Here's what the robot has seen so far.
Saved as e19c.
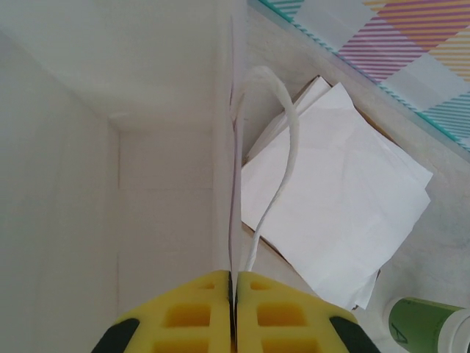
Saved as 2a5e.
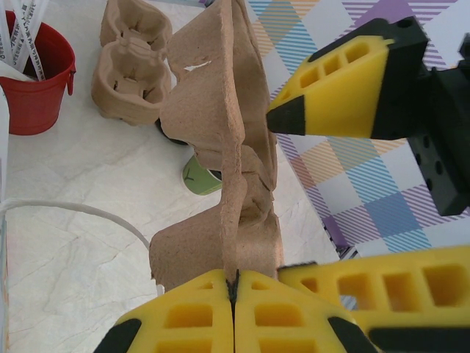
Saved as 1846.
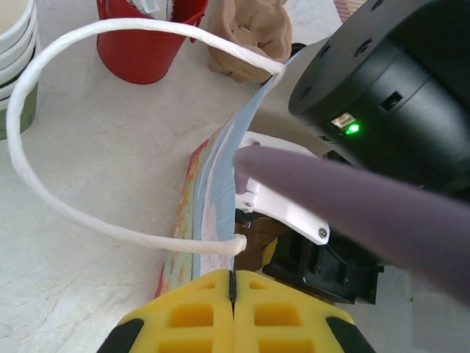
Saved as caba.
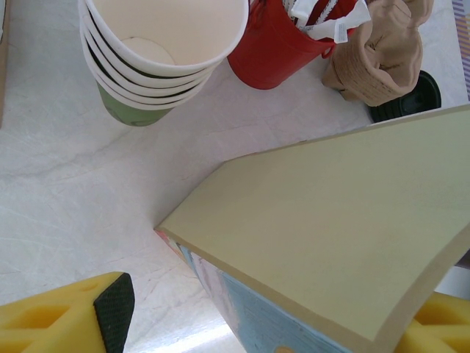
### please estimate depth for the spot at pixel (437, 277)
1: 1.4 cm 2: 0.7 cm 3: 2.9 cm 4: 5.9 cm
4

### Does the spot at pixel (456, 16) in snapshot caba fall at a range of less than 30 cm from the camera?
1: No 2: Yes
1

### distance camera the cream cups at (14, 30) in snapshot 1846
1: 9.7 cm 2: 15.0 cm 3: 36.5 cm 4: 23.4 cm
2

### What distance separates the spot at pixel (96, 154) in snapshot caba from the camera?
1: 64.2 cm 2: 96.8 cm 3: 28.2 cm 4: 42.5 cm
3

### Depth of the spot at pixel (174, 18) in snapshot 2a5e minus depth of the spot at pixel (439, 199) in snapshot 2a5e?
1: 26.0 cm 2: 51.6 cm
2

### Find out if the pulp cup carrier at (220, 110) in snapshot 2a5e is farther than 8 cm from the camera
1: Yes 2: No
1

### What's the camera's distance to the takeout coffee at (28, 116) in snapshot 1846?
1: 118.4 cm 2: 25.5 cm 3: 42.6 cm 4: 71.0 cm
2

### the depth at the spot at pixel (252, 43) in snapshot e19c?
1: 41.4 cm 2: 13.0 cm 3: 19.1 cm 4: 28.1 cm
1

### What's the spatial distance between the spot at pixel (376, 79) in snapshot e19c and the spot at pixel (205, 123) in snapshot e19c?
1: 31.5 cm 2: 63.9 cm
1

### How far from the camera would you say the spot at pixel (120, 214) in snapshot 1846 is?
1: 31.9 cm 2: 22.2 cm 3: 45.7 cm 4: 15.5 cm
1

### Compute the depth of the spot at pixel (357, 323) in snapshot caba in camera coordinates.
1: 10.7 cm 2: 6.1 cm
2

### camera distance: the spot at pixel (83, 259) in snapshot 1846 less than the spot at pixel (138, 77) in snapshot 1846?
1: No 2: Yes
2

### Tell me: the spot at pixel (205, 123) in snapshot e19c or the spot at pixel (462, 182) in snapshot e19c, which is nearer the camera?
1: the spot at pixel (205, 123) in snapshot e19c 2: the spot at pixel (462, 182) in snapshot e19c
1

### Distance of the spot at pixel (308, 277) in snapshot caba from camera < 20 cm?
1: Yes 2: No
1

